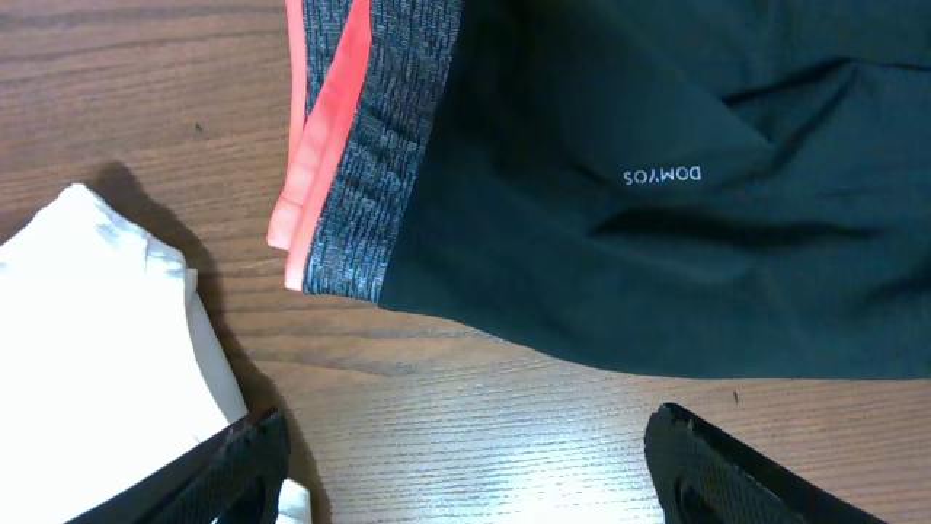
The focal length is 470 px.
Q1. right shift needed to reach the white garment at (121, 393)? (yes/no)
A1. no

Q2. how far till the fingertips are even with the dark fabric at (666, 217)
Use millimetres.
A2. 154 mm

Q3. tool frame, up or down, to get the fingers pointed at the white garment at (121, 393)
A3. down

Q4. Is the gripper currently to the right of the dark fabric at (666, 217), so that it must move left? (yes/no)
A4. no

